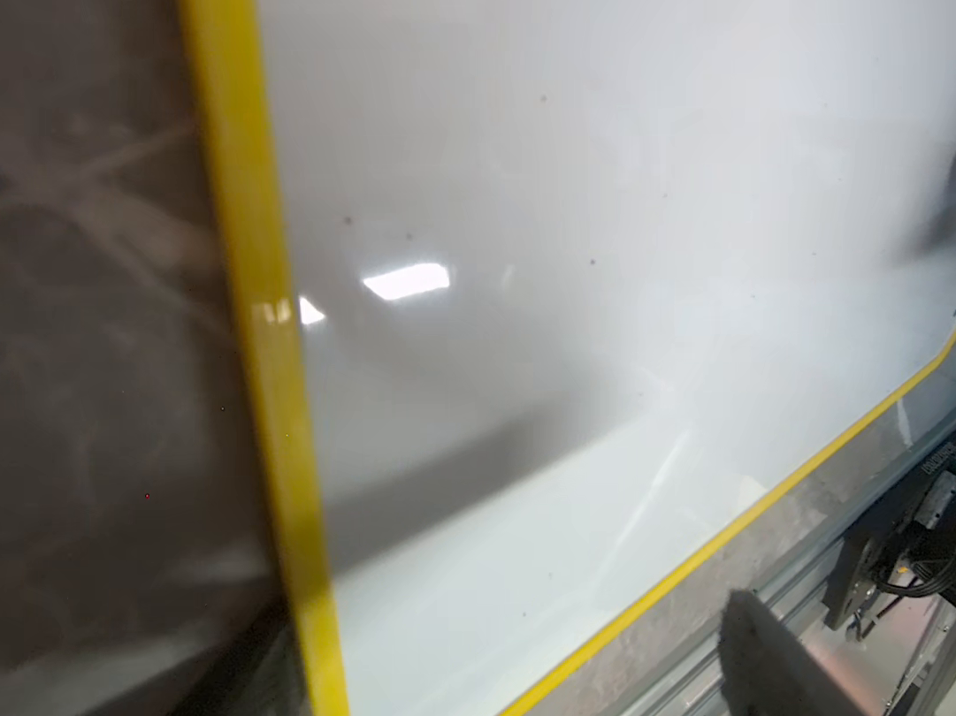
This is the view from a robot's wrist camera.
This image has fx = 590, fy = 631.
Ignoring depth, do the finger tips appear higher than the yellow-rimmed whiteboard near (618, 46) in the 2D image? no
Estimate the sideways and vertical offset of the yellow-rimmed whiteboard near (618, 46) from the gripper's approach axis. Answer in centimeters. 1.4 cm to the right, then 7.9 cm up
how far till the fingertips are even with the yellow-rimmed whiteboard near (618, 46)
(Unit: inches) 0.8 in
